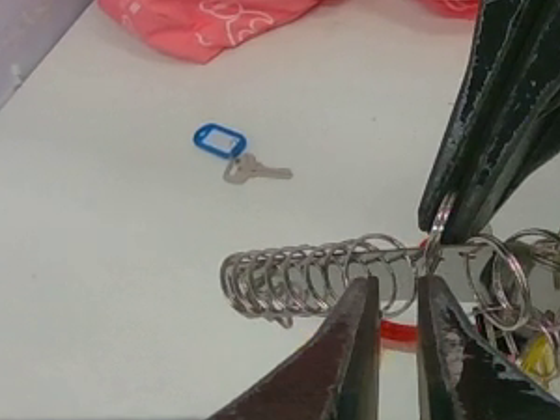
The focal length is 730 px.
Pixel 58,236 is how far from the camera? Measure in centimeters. 55.9 cm
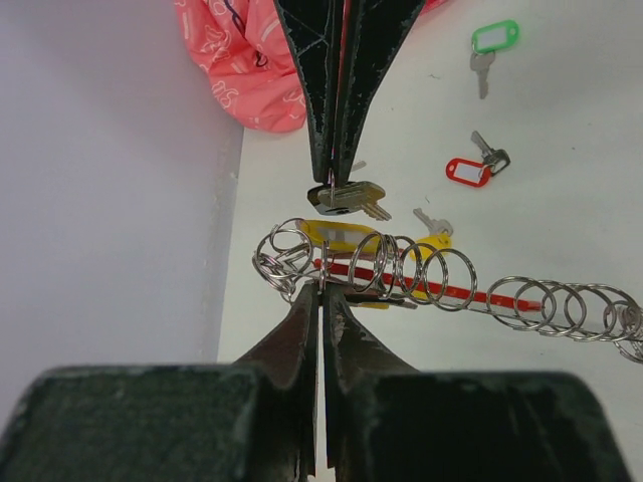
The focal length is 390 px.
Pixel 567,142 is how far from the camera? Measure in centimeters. 31.7 cm
